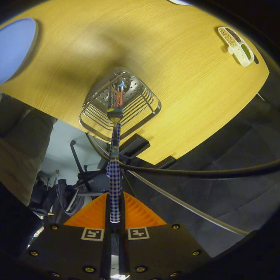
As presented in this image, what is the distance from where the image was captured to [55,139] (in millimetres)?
991

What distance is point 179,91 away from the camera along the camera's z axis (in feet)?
0.74

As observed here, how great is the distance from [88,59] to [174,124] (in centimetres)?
23.8

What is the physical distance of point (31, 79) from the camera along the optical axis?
15.0cm

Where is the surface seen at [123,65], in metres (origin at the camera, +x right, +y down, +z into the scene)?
(-0.022, -0.148, 0.179)

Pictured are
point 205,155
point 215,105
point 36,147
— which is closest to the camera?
point 215,105

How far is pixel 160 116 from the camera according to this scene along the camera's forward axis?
10.54 inches

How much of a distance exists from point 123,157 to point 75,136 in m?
0.86

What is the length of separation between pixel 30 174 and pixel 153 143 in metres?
0.37

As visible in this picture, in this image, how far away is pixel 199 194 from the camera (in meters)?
0.57

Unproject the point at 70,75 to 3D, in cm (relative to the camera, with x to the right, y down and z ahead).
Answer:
(-12.1, -14.0, 17.4)

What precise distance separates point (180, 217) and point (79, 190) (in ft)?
2.18

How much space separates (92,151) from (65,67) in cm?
110.0

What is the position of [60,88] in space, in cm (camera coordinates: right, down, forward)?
(-14.9, -12.0, 18.9)

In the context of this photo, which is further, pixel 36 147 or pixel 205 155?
pixel 205 155

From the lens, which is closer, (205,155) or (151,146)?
(151,146)

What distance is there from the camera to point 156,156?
366 millimetres

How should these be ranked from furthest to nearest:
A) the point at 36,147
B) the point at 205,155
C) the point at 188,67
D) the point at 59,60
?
the point at 205,155
the point at 36,147
the point at 188,67
the point at 59,60

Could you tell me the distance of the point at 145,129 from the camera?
290 millimetres

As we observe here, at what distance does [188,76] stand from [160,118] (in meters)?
0.12

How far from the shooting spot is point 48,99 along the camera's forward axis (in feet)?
0.65

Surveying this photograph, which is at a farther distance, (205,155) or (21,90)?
(205,155)

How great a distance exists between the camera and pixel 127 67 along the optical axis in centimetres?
18.3
